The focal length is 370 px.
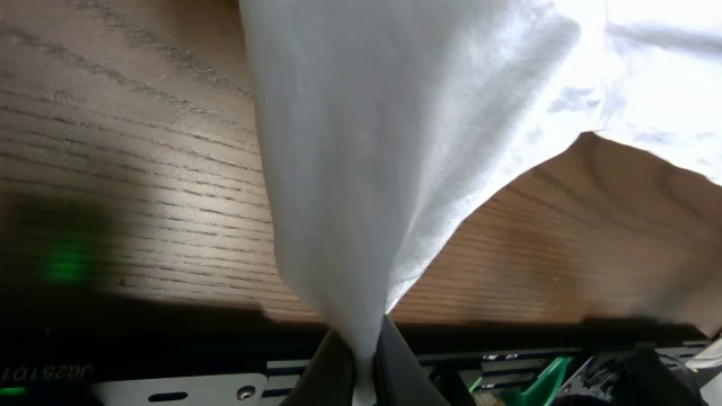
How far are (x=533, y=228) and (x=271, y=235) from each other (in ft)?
0.548

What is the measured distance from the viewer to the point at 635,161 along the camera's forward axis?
0.773ft

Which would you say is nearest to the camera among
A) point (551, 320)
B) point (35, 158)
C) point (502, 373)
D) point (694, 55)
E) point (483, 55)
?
point (35, 158)

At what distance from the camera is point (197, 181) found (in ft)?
0.472

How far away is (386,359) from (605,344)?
38.2 centimetres

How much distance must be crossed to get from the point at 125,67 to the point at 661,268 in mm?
439

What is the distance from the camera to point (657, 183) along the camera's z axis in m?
0.259

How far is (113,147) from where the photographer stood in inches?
4.98

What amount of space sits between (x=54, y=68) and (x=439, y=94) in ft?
0.441

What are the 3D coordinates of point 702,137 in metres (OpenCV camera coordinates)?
(0.220, -0.043, 0.236)

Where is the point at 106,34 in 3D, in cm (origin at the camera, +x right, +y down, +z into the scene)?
(-7.7, -5.1, 10.9)

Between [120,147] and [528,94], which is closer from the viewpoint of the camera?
[120,147]

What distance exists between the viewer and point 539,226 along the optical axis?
0.782ft

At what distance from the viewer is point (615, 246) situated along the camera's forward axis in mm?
290

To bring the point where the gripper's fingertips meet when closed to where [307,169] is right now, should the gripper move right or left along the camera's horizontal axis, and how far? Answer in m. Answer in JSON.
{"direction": "left", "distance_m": 0.021}

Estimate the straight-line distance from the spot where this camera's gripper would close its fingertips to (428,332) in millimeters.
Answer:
182

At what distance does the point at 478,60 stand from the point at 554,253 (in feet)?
0.557

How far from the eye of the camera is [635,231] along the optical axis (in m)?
0.288

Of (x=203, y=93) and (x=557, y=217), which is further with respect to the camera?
(x=557, y=217)

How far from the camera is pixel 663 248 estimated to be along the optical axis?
1.057ft

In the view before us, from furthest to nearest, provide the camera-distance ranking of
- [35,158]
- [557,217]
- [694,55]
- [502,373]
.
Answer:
[502,373] → [557,217] → [694,55] → [35,158]

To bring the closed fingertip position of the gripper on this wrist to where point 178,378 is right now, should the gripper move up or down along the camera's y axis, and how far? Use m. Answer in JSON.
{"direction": "down", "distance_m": 0.044}

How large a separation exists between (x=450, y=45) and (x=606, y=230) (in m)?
0.208

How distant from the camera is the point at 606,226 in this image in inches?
10.54

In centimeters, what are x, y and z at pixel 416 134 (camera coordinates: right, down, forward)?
(2.2, -2.9, 15.7)

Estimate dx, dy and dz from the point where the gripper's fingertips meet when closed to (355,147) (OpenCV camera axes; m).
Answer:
(-0.002, -0.056, 0.047)

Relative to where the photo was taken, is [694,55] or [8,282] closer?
[8,282]
